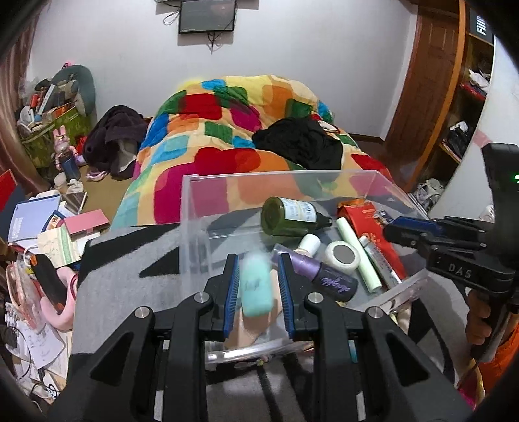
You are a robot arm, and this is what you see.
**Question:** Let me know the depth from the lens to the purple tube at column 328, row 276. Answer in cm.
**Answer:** Approximately 16.3 cm.

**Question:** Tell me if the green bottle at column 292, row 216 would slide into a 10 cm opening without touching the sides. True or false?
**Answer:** true

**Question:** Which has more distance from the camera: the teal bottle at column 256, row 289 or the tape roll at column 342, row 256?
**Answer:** The farther one is the tape roll.

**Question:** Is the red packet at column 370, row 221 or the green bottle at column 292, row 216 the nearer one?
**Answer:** The green bottle is closer.

